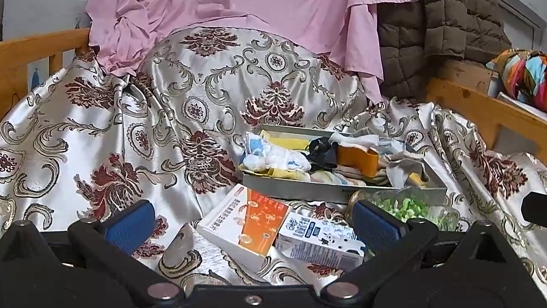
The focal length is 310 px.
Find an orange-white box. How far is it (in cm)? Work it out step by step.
Location: (244, 224)
Edge pixels: (212, 210), (274, 240)
Apparent span = √((274 − 212)² + (240 − 210)²) = 69 px
Actual span ≈ 7.2 cm
Depth = focal length × actual span ÷ apparent span = 310 × 7.2 ÷ 69 = 32.3 cm
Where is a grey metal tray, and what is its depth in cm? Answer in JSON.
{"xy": [285, 189], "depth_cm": 44.6}
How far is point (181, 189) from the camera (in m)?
0.394
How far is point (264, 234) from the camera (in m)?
0.305
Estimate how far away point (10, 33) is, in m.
1.032
